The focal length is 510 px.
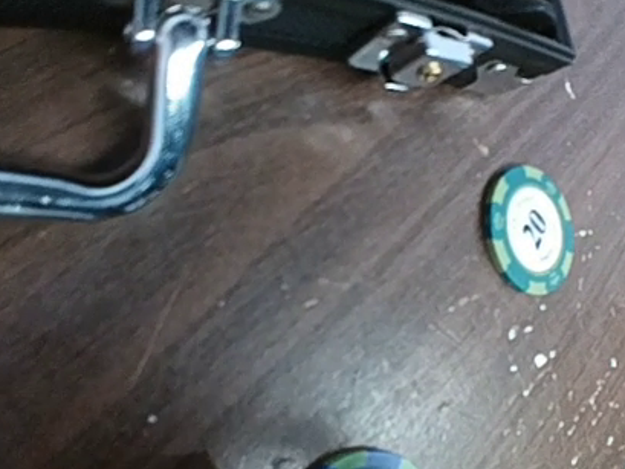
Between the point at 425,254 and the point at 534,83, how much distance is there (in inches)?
3.24

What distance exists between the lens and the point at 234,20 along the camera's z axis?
0.281ft

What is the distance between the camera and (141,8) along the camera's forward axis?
7.9 cm

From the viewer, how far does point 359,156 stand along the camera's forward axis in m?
0.124

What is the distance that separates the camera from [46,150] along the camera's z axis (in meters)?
0.092

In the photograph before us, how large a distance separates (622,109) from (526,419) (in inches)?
5.58

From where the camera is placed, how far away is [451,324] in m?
0.129

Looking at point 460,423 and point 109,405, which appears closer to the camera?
point 109,405

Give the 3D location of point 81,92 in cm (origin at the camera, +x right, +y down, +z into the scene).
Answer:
(-4.8, -2.9, 9.6)

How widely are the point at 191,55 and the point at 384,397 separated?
0.281ft

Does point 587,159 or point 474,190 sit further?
point 587,159

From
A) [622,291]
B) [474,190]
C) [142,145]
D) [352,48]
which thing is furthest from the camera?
[622,291]

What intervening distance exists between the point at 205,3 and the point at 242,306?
0.060 metres

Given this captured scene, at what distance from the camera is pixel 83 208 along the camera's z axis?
0.087 m

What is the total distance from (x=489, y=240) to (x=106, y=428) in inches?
4.23

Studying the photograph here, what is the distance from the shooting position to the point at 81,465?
0.085 m

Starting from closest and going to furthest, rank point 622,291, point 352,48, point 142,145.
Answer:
point 142,145
point 352,48
point 622,291

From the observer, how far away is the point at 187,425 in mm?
96

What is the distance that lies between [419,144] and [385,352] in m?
0.055

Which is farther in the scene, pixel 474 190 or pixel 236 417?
pixel 474 190

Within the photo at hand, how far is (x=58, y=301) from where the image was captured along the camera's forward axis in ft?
0.293

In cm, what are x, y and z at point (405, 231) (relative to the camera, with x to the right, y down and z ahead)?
(2.3, -0.1, 12.7)

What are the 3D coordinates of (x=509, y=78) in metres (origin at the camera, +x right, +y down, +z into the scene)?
(0.055, -0.044, 0.133)
